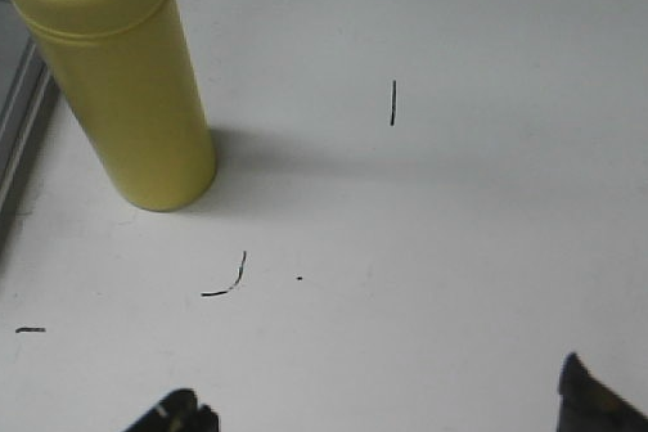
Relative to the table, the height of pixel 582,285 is 0.0cm.
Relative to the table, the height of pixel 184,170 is 3.6cm.
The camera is 34.7cm above the table.
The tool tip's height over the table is 22.9cm.
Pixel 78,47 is 13.9cm above the table.
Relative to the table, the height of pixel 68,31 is 14.8cm.
